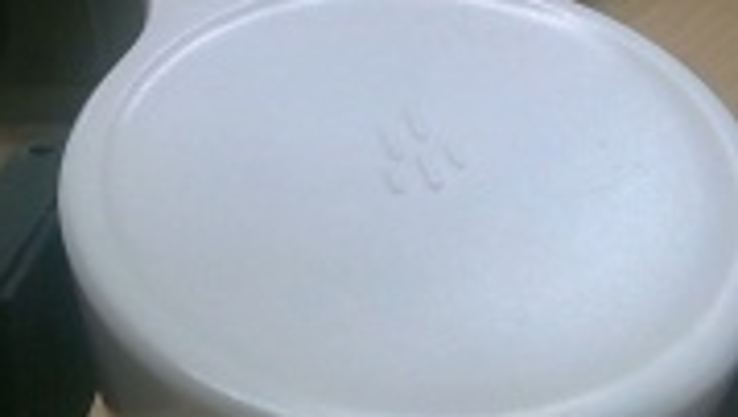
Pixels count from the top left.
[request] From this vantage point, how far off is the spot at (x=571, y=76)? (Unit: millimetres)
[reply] approximately 86 mm
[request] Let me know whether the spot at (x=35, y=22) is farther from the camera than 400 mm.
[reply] no
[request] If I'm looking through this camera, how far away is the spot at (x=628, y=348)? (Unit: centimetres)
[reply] approximately 6.5 cm
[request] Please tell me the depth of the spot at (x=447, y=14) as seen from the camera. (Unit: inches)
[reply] approximately 3.6 in
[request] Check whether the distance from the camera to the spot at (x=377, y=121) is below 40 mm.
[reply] no
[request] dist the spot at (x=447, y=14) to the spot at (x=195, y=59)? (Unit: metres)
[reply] approximately 0.026 m
